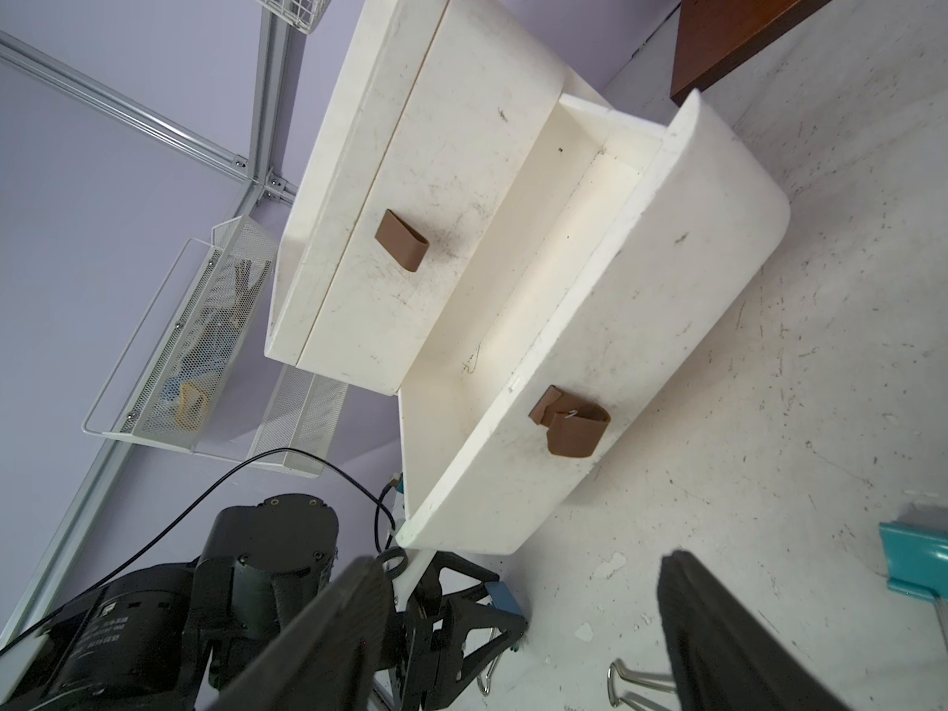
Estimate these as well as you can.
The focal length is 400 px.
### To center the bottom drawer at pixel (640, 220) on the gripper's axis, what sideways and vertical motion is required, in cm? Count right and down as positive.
[4.8, -5.9]

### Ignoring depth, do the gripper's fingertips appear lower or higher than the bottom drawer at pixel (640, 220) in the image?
lower

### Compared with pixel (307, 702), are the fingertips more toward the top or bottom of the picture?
top

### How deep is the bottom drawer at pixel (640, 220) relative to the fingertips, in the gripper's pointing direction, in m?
0.103

